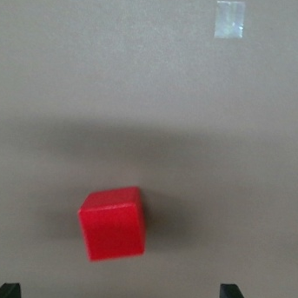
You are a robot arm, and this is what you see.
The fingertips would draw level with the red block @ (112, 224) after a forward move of 12.1 cm.
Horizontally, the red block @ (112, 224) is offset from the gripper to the left.
